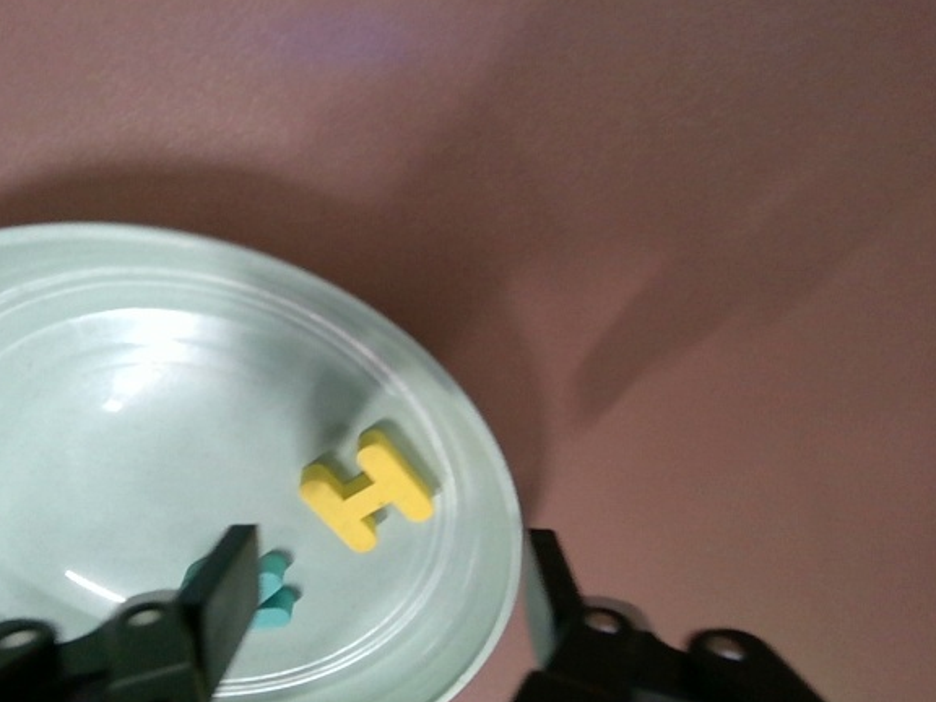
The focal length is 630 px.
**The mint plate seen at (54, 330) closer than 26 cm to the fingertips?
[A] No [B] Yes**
[B] Yes

